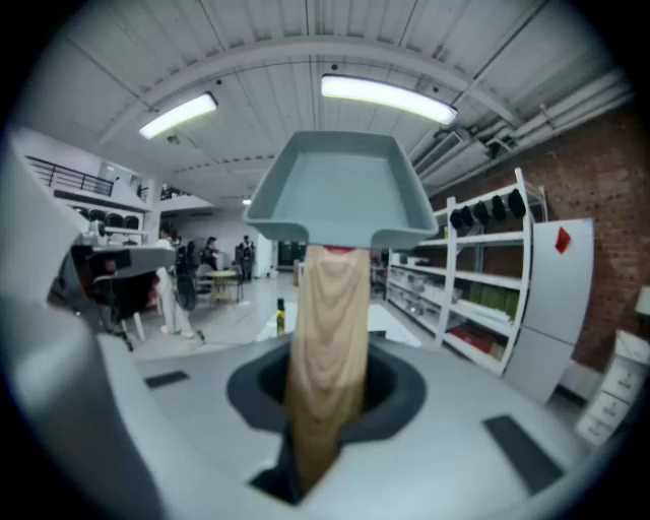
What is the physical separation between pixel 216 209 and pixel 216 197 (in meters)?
1.202

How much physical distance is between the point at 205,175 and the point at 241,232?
2921mm

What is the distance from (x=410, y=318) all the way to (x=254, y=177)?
4568 millimetres

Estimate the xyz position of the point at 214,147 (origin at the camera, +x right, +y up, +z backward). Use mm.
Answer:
(-1972, 1873, -1930)

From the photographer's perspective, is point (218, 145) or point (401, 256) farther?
point (401, 256)

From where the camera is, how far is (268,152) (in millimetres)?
2303

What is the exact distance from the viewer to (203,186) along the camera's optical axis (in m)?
3.308

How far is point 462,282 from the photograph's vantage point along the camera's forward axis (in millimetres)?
1869

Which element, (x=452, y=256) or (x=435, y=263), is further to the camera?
(x=435, y=263)

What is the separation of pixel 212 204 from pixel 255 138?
428.5 centimetres

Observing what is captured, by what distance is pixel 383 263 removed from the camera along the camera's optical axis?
16.823 ft

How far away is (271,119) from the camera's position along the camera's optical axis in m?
1.538

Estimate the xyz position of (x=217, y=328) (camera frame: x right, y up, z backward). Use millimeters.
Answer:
(-1711, -1122, -1911)

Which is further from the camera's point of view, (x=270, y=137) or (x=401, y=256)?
(x=401, y=256)

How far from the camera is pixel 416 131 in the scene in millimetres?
1564

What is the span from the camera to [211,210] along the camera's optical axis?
5151 millimetres

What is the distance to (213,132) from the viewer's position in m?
1.570

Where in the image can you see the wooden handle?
(327, 346)
